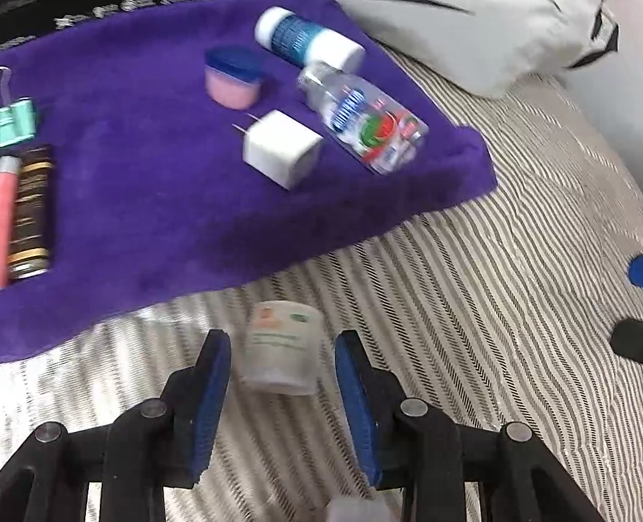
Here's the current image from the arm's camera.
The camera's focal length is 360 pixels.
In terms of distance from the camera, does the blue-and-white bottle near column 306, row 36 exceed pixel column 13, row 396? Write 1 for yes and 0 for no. 1
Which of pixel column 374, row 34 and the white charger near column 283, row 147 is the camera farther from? Pixel column 374, row 34 is more distant.
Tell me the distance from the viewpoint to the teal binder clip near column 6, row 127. I'd estimate 0.146 meters.
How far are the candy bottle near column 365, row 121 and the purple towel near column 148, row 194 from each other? ~0.121 meters
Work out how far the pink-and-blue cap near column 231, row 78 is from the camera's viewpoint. Roughly 0.179 meters from the viewpoint.
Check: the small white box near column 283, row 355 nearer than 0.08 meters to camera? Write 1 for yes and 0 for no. 0
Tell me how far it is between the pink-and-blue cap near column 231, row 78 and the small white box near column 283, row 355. My estimate is 0.152 meters.
